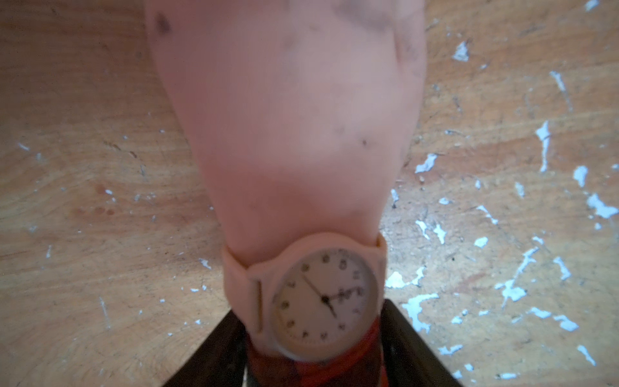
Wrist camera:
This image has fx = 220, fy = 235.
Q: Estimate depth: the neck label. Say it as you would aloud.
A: neck label not visible
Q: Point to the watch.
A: x=321, y=298
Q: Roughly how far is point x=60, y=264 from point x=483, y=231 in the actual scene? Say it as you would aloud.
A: nine inches
